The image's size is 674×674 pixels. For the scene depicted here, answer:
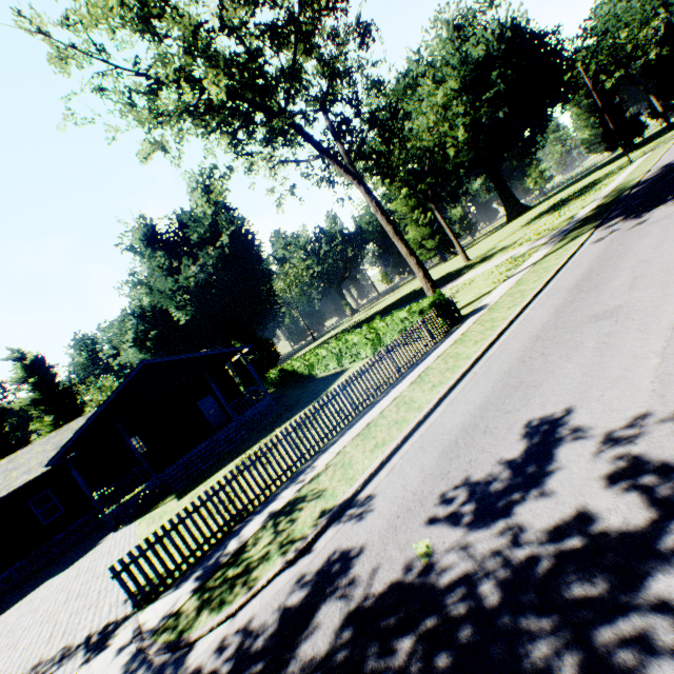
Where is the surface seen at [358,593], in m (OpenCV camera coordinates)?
(0.30, 3.53, 4.64)

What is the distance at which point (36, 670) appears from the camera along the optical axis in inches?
314

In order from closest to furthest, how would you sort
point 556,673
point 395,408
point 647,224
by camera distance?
1. point 556,673
2. point 395,408
3. point 647,224

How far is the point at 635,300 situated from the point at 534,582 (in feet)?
24.0

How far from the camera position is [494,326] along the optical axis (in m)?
11.6

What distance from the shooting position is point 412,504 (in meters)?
5.70

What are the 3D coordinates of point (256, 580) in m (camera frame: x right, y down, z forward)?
(-1.45, 4.38, 6.05)

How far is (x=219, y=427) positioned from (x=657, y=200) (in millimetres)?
26636

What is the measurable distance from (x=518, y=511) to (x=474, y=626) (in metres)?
1.51

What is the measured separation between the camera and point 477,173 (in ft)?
238

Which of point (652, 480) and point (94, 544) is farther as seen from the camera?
point (94, 544)

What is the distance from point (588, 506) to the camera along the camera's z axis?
3.88 metres

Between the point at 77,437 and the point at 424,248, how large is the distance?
6720 centimetres

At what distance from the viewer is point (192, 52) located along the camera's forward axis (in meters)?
14.4

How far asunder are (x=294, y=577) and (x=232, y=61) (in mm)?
17063

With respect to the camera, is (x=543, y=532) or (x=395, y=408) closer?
(x=543, y=532)

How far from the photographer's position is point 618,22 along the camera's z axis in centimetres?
4500

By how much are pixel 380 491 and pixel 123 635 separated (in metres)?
6.31

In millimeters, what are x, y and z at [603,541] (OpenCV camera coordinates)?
(2720, 2087, 3434)

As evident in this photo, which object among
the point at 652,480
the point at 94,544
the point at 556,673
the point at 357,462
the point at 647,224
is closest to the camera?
the point at 556,673

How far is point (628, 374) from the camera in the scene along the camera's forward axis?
18.3 ft

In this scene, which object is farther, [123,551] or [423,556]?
[123,551]

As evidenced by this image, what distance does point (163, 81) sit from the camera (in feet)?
48.8
